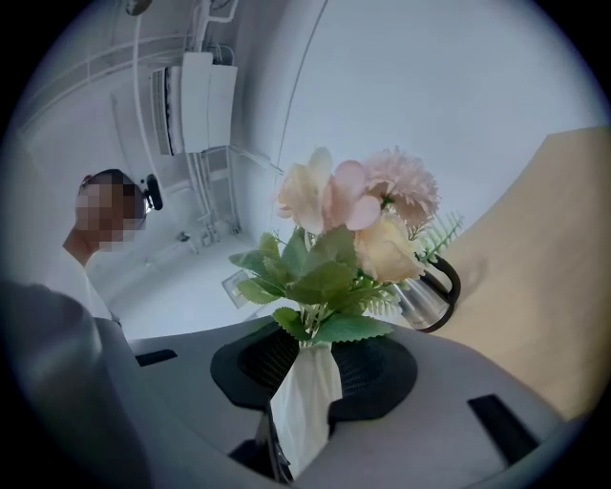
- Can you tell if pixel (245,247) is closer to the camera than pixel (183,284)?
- no
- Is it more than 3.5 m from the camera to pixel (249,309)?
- no
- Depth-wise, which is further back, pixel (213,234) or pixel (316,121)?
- pixel (213,234)
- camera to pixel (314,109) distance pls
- 0.72 m
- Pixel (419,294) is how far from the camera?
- 0.32 m
